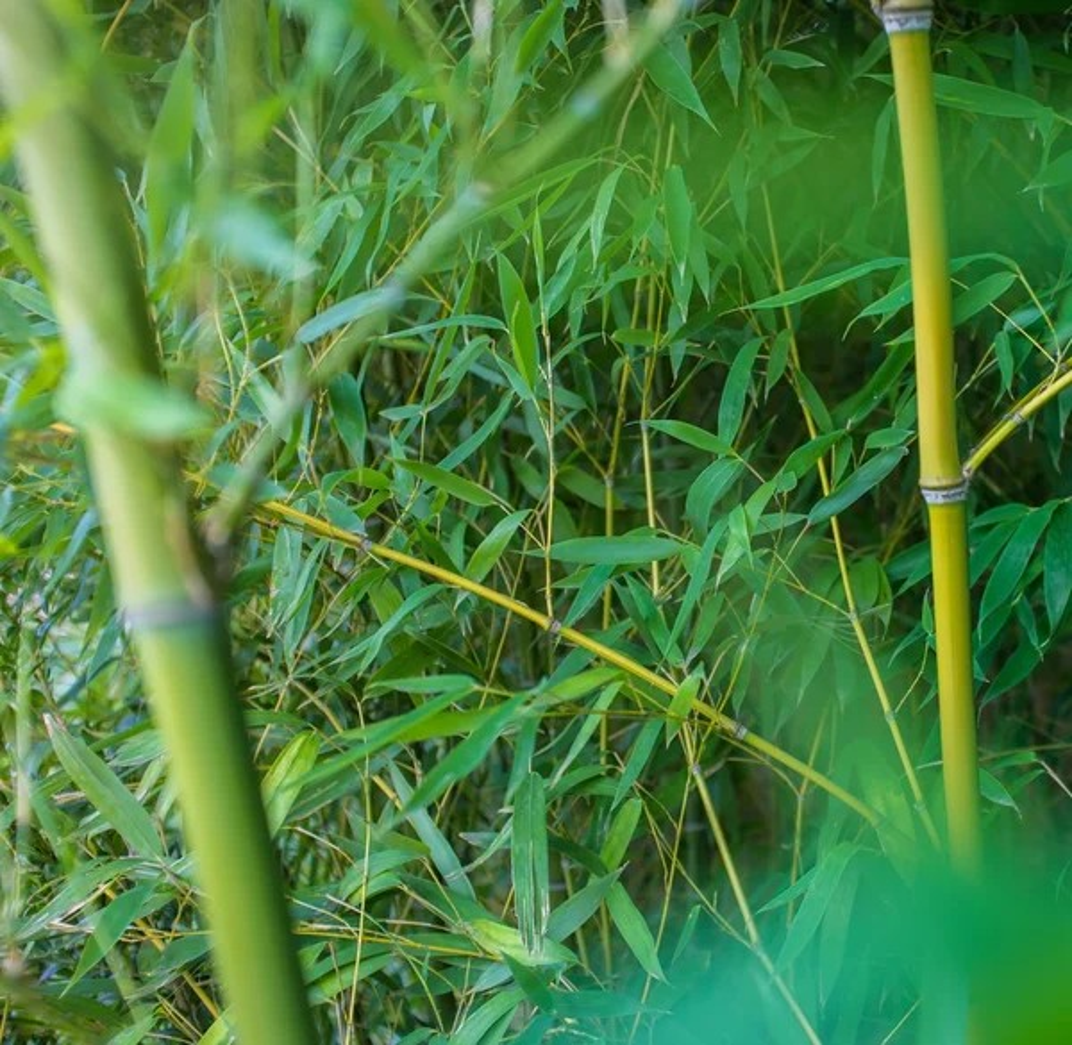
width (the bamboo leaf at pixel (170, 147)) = 1.8cm
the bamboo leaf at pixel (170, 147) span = 10.0cm
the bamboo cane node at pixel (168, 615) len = 3.9cm
